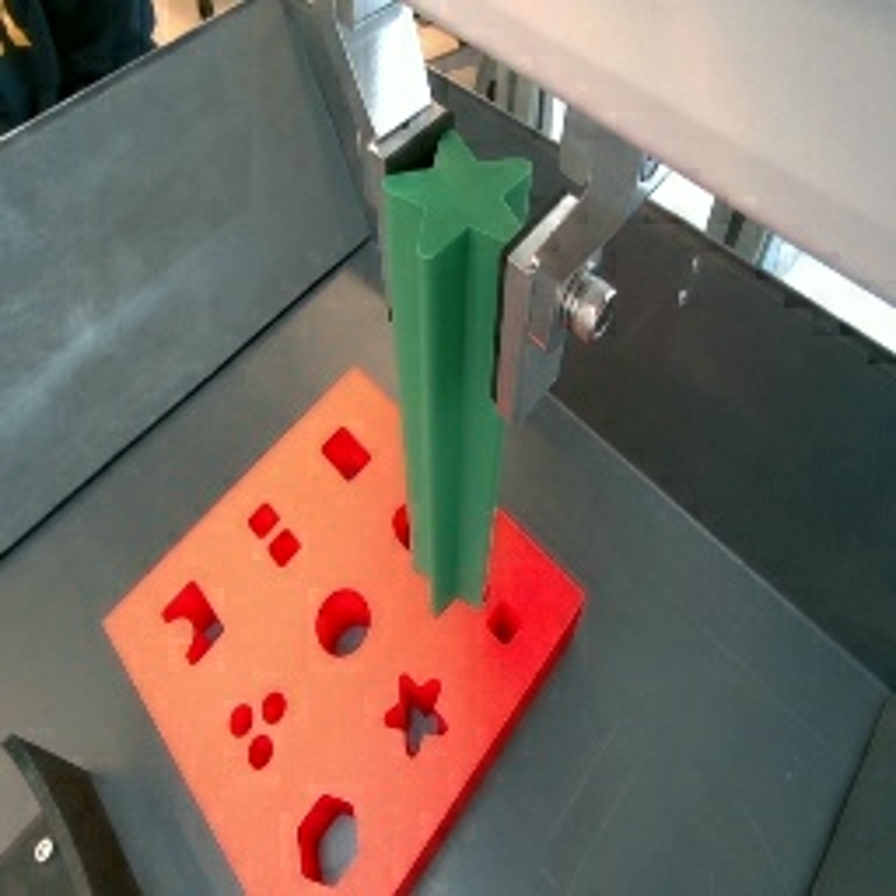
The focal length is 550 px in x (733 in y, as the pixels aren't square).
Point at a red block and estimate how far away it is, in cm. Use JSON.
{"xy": [285, 652], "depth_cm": 34.8}
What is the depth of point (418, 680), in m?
0.34
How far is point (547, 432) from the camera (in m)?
0.47
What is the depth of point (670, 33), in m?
0.07
